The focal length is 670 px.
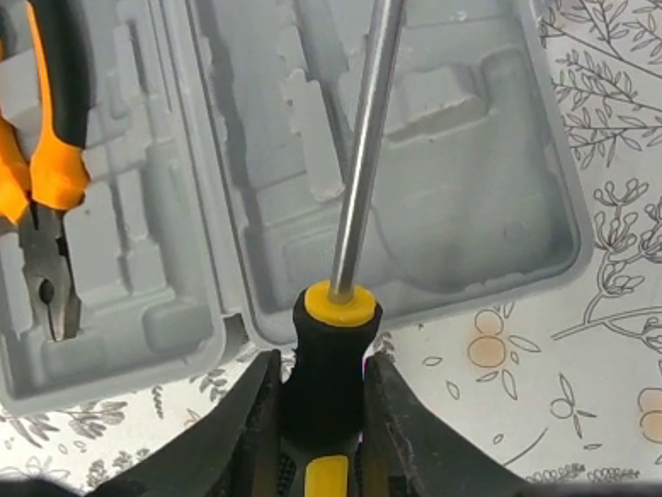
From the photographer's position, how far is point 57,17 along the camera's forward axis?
290 mm

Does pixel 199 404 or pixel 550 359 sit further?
pixel 199 404

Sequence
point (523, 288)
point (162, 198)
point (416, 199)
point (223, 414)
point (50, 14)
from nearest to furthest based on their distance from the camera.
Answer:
point (223, 414), point (523, 288), point (416, 199), point (162, 198), point (50, 14)

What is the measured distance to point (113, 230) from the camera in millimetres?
274

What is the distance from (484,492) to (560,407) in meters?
0.158

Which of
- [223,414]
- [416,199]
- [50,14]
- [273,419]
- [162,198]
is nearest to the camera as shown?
[223,414]

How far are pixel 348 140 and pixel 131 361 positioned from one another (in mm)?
126

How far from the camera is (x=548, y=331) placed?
0.221 meters

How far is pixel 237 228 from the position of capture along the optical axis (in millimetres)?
263

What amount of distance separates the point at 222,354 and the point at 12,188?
0.398 ft

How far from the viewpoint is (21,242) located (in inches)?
11.27

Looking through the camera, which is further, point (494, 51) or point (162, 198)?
point (162, 198)

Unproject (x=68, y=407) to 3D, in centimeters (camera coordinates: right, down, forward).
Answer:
(-11.3, 6.9, 28.2)

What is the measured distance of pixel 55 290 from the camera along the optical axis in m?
0.282

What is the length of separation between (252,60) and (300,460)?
0.573ft

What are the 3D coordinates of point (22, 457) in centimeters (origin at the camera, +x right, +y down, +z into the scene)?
(-14.5, 9.8, 30.6)

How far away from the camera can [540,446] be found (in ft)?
0.717

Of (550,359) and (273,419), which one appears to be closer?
(273,419)

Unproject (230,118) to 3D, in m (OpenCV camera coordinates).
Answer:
(-0.040, -0.051, 0.266)

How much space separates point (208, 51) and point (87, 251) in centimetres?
9.6

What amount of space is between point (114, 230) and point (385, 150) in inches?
4.54

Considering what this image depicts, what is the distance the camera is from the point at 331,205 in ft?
0.827

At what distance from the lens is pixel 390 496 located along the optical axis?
3.90 inches
